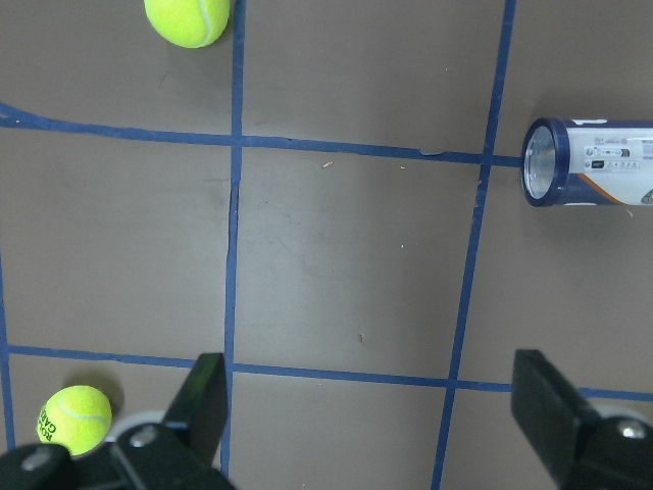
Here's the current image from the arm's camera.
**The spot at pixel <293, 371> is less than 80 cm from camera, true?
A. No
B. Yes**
B. Yes

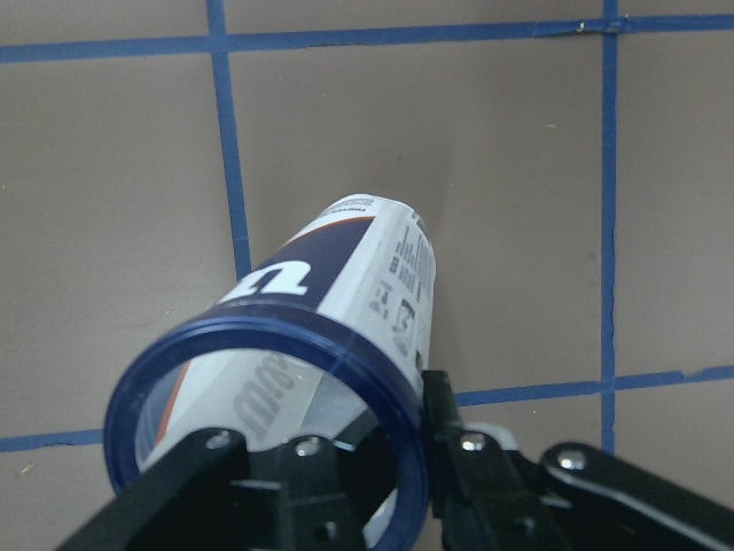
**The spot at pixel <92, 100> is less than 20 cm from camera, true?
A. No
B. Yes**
A. No

